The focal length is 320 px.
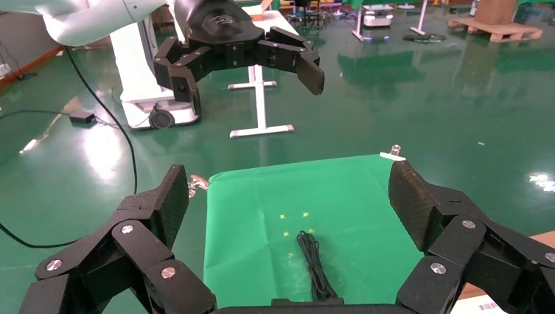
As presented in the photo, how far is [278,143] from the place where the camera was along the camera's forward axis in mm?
1144

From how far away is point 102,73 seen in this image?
1.995 m

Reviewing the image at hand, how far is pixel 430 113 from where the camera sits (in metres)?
1.305

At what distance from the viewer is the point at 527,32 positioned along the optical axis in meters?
2.282

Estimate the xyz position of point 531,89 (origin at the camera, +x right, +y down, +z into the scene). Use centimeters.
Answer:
(116.2, -30.9, 149.1)

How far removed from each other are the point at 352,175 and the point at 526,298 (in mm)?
848

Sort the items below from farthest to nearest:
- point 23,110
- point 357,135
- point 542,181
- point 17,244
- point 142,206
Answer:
point 23,110 > point 357,135 > point 542,181 > point 17,244 > point 142,206

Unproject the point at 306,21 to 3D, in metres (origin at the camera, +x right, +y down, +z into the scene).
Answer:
(0.268, -1.267, 3.007)

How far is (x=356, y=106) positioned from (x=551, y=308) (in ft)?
4.475

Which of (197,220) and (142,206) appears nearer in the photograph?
(142,206)

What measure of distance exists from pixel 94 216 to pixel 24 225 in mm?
180

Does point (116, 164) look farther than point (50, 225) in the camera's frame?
Yes

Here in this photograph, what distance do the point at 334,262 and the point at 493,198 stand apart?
49.8 centimetres

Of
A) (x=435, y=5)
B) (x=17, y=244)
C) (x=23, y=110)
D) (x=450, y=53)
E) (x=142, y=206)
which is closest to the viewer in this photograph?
(x=142, y=206)

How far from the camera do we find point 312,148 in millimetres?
1111

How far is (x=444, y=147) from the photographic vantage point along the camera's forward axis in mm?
1091

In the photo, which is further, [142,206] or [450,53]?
[450,53]

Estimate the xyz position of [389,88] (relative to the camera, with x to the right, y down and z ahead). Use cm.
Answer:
(53.7, -32.7, 155.5)

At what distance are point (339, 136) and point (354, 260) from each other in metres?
0.573

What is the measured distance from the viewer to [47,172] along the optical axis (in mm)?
1031

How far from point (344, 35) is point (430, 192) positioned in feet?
8.503

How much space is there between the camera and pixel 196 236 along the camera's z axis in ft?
2.507

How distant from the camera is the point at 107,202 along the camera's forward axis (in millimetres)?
899
